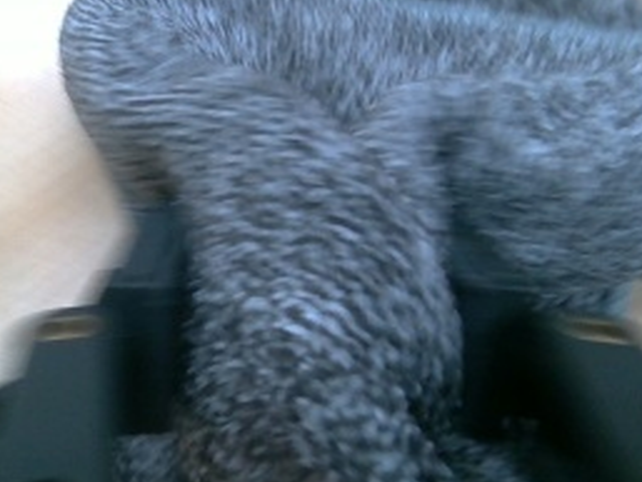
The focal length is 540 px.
Query: please estimate depth for pixel (308, 121)
Measure in mm. Roughly is fine. Number only.
Result: 94
Query: please estimate depth for the cloth located at (313, 216)
Measure in mm. Roughly is fine. Number only.
Result: 85
Query: please estimate depth for pixel (126, 295)
Measure in mm. Roughly is fine. Number only.
Result: 75
Query: please estimate depth for pixel (48, 338)
Measure in mm. Roughly is fine. Number only.
Result: 66
Query: please estimate depth for pixel (330, 415)
Measure in mm. Roughly is fine. Number only.
Result: 72
Query: please estimate depth for pixel (103, 76)
Measure in mm. Roughly is fine. Number only.
Result: 105
